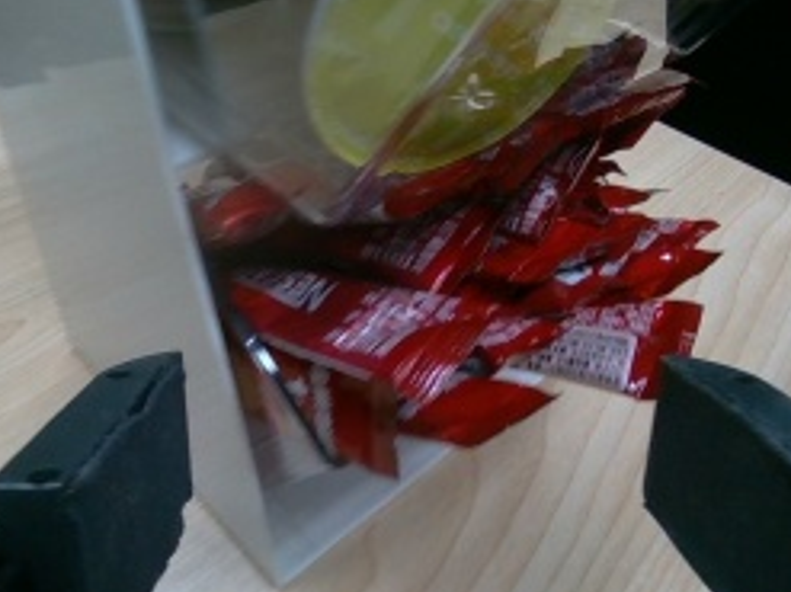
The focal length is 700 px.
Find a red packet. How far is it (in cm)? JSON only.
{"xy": [619, 337], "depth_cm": 15.8}
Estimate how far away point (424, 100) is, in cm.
10.2
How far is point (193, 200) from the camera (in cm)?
13.3
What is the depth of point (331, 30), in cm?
9.1
